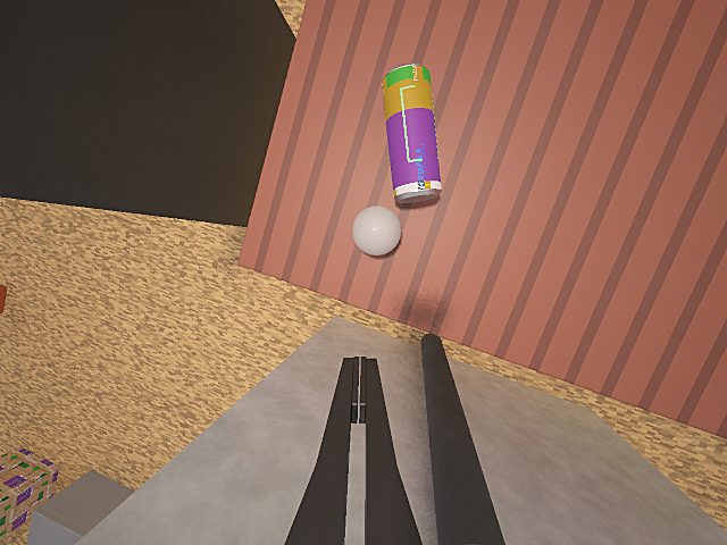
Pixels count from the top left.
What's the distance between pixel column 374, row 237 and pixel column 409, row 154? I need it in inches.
3.6
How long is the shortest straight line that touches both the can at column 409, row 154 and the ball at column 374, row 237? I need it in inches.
0.5
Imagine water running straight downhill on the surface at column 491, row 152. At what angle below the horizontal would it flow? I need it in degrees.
0
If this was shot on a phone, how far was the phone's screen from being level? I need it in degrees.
11
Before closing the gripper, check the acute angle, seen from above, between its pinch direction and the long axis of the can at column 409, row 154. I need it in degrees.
82
